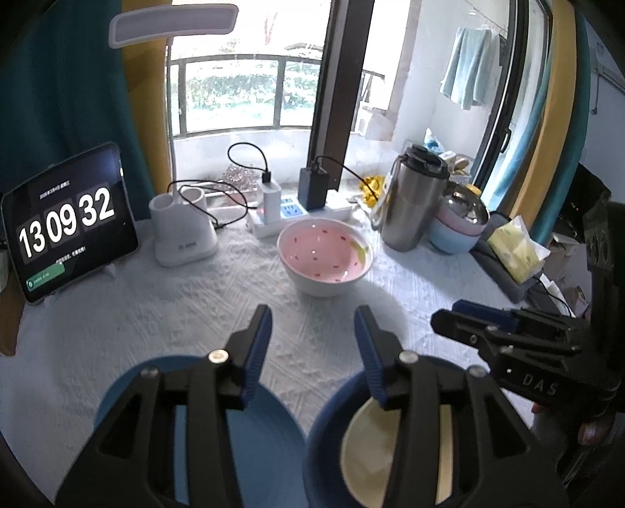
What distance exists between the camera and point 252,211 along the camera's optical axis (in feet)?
1.244

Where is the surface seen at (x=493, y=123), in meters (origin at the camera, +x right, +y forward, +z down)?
(0.777, 0.680, -0.547)

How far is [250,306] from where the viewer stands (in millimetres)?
277

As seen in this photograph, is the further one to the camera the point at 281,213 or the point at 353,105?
the point at 353,105

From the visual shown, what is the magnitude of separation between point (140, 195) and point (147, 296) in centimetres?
16.6

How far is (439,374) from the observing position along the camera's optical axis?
7.0 cm

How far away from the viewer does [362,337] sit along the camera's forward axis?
100 millimetres

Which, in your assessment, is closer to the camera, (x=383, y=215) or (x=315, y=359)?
(x=315, y=359)

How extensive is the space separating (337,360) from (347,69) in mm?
511

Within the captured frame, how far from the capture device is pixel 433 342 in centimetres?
26.2

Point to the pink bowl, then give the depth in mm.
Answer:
(324, 259), 342 mm

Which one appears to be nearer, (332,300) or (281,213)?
(332,300)

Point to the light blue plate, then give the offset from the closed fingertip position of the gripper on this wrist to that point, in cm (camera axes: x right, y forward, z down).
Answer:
(265, 441), offset (-3.7, 2.1, 12.3)

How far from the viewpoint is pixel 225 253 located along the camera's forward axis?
0.335 m

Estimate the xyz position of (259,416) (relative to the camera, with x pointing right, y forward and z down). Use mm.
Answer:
(-43, 166, 139)

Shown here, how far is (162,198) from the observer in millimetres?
302

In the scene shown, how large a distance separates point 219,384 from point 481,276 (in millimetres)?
454

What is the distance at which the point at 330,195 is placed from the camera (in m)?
0.449

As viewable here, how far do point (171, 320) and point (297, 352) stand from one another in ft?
0.495
